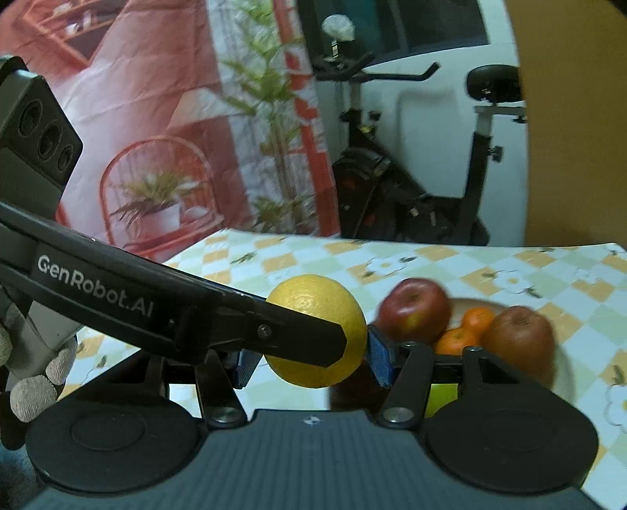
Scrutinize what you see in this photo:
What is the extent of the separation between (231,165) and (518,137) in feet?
3.503

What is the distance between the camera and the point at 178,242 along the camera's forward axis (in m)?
0.954

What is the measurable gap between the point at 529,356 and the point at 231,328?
0.188m

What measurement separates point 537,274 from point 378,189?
906 millimetres

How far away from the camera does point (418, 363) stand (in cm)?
8.1

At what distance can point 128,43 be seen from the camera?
0.632 meters

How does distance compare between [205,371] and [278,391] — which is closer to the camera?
[205,371]

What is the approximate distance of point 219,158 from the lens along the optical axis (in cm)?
95.8

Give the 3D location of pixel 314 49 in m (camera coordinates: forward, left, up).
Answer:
(1.393, -0.024, 1.236)

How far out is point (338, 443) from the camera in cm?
4.9

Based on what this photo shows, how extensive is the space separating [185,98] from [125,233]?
49.7cm

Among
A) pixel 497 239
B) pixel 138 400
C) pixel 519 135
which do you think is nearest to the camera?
pixel 138 400

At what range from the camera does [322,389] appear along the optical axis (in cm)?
23.1

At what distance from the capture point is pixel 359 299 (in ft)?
1.126

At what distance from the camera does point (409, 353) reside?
9.1 centimetres

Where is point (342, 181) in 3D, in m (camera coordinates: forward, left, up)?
(1.302, -0.147, 0.363)

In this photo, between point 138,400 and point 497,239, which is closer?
point 138,400

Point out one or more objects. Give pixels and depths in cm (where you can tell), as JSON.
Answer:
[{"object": "lemon", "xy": [318, 306], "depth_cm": 11.9}, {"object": "plate", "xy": [564, 361]}]
